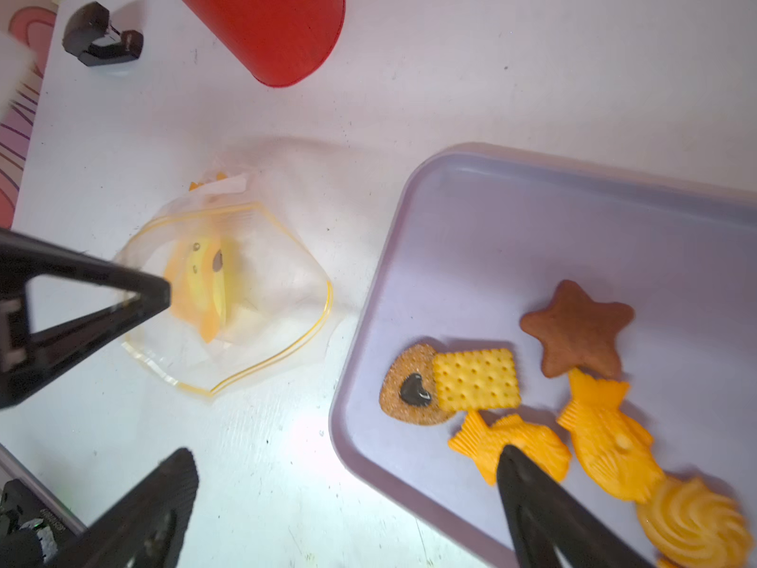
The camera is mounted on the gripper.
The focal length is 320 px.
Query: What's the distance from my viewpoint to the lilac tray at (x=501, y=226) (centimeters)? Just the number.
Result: 21.5
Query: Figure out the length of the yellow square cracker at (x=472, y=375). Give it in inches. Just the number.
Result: 2.0
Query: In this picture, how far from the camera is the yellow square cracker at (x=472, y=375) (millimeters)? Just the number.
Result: 204
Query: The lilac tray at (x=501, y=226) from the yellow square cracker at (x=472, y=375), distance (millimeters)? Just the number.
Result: 95
